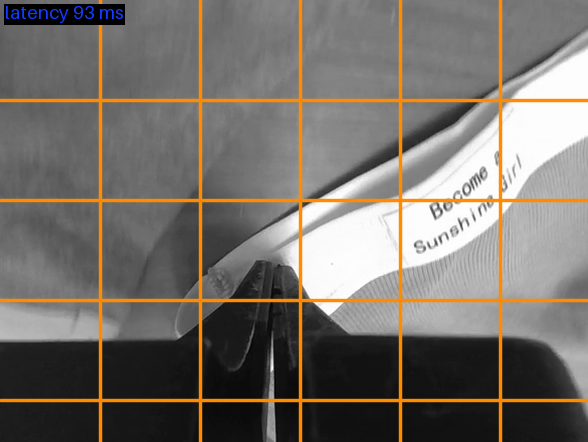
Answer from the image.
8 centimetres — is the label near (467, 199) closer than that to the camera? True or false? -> false
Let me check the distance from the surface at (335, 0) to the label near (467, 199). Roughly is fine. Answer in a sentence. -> The estimated distance from the label near (467, 199) to the surface at (335, 0) is 8 centimetres.
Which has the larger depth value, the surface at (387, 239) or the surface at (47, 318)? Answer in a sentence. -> Ranking the surface at (387, 239) and the surface at (47, 318) by depth, the farther comes out as the surface at (387, 239).
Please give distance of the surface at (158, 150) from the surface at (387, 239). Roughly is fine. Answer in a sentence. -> The direct distance between the surface at (158, 150) and the surface at (387, 239) works out to 8 centimetres.
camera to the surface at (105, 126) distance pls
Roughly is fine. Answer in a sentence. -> The depth of the surface at (105, 126) is 12 centimetres.
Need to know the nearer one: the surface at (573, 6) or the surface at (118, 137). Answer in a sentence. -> Of the surface at (118, 137) and the surface at (573, 6), the one nearer the lens is the surface at (118, 137).
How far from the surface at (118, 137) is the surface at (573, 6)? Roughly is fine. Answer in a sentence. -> The surface at (573, 6) and the surface at (118, 137) are 16 centimetres apart.
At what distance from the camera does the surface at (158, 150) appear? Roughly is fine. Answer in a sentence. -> From where the picture was taken, the surface at (158, 150) is about 13 centimetres away.
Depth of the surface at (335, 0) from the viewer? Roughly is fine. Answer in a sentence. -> Looking through the camera, the surface at (335, 0) is about 13 centimetres away.
